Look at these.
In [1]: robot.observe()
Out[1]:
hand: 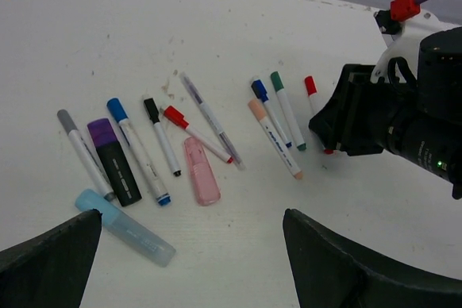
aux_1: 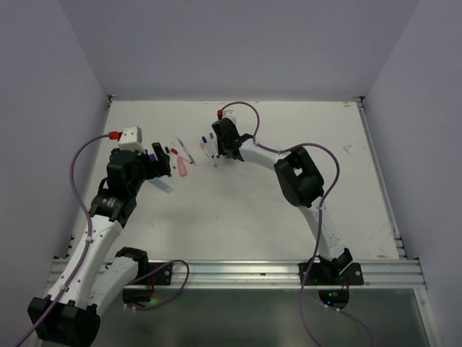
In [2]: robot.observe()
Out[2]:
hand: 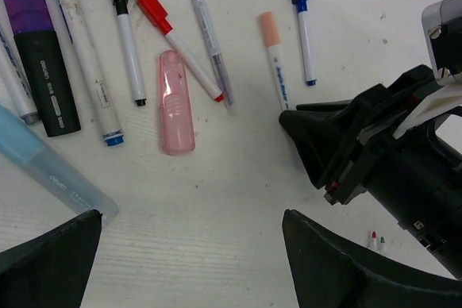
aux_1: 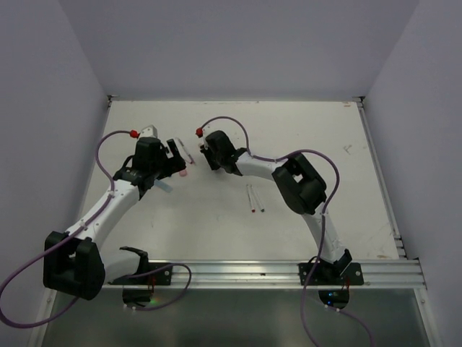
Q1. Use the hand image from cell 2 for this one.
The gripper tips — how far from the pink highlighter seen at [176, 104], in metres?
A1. The straight-line distance between the gripper tips and the pink highlighter seen at [176, 104] is 0.128 meters.

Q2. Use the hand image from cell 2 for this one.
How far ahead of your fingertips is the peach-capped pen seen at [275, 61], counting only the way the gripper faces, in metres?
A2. The approach-axis offset between the TCP and the peach-capped pen seen at [275, 61] is 0.189 meters.

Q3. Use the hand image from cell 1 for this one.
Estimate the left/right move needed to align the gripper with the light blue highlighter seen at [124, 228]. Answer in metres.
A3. The sideways correction needed to align the end effector with the light blue highlighter seen at [124, 228] is 0.083 meters left.

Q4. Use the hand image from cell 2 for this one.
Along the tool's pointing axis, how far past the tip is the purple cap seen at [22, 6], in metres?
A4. The approach-axis offset between the TCP and the purple cap seen at [22, 6] is 0.139 meters.

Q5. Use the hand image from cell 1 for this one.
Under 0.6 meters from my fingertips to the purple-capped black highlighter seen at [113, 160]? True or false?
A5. true

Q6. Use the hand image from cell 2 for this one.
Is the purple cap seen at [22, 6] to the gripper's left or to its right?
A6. Relative to the end effector, the purple cap seen at [22, 6] falls on the left.

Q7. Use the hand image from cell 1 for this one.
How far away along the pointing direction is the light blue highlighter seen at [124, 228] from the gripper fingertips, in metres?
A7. The light blue highlighter seen at [124, 228] lies ahead of the gripper tips, along the gripper axis, by 0.084 meters.

